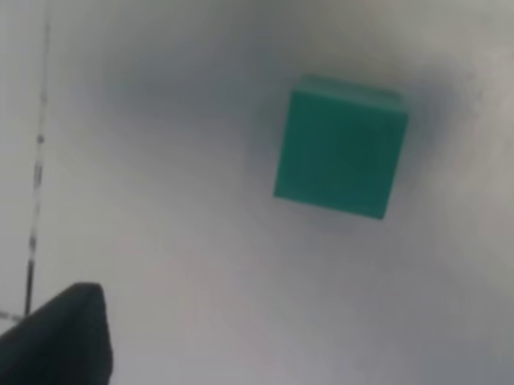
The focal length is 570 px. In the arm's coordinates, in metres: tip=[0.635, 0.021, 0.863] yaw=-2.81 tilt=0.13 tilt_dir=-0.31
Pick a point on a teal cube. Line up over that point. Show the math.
Teal cube: pixel (345, 128)
Going straight down, the gripper lands at: (338, 169)
Gap right in the image: about 0.003 m
Gap up in the image: about 0.015 m
Image right, in the arm's axes = (cos(yaw), sin(yaw)) = (cos(-2.81), sin(-2.81)) = (-0.946, -0.326)
Image up, in the arm's axes = (-sin(yaw), cos(yaw)) = (0.326, -0.946)
Move = gap right * image right + gap up * image up = 0.003 * (-0.946, -0.326) + 0.015 * (0.326, -0.946) = (0.002, -0.015) m
New position = tip + move = (0.635, 0.021) + (0.002, -0.015) = (0.637, 0.006) m
Distance to move = sqrt(0.002^2 + (-0.015)^2) = 0.015 m
Already lined up (within 0.02 m)? 0.015 < 0.02, so yes
